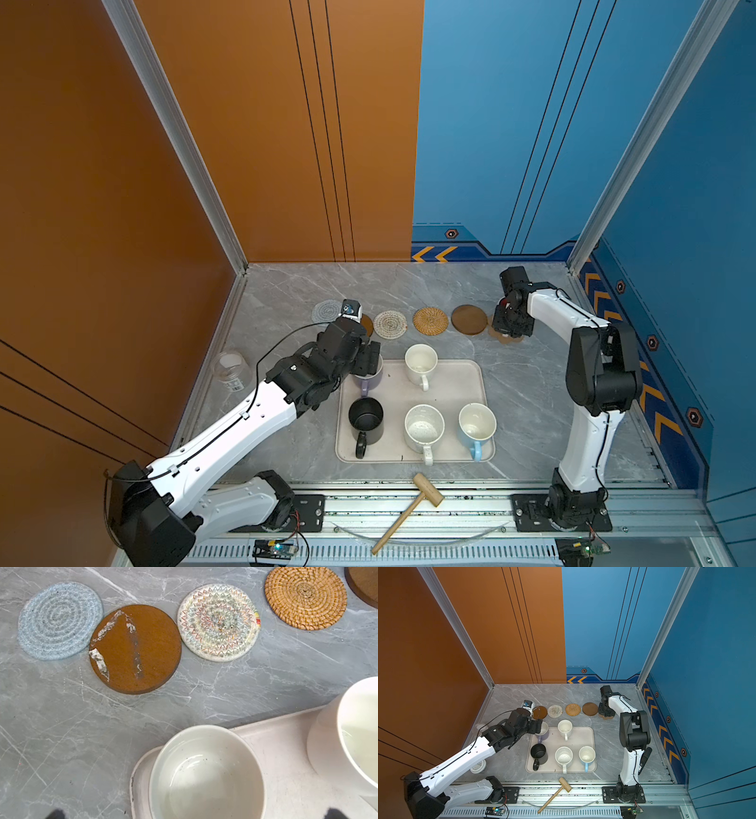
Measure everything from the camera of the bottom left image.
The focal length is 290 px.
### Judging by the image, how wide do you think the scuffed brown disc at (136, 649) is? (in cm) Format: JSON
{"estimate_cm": 10.9}

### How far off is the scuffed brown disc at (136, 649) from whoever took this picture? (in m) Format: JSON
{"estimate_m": 0.342}

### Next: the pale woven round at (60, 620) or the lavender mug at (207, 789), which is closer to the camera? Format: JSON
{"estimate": "lavender mug"}

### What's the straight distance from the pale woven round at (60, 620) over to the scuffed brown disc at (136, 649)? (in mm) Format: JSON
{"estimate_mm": 108}

